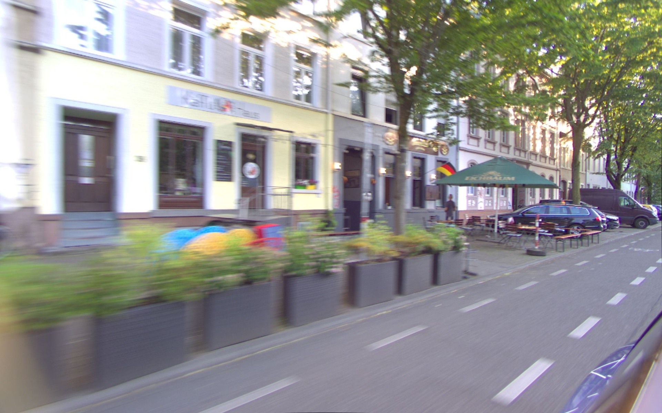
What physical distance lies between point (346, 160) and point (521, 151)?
16.0m

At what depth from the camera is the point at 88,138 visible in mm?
9120

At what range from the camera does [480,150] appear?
20.9 m

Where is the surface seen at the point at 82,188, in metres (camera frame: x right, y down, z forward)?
(-6.42, -0.37, 9.01)

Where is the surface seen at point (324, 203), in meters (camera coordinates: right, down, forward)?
(-0.09, 0.03, 13.11)

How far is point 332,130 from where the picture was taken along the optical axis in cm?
1328

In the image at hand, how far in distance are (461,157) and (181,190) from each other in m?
15.4

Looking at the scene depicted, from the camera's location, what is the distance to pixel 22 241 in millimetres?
7381

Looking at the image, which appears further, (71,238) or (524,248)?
(524,248)

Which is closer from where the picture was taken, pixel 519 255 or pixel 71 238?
pixel 71 238

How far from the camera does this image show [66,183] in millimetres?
8801

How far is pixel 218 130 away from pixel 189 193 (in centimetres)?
203

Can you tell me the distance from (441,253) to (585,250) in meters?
8.00

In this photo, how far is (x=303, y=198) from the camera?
40.8ft

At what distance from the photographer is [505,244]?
12.2m

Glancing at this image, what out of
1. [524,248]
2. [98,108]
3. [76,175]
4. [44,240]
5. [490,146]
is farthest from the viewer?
[490,146]

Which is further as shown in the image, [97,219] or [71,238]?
[97,219]

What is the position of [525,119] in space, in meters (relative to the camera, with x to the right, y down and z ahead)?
(15.05, -6.03, 25.83)

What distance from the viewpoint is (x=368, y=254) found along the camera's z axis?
890 centimetres

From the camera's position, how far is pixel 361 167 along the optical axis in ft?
51.4

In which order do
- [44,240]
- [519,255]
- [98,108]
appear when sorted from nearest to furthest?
[44,240]
[98,108]
[519,255]

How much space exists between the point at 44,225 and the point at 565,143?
37507 millimetres

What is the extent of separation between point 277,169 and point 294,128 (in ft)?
5.23
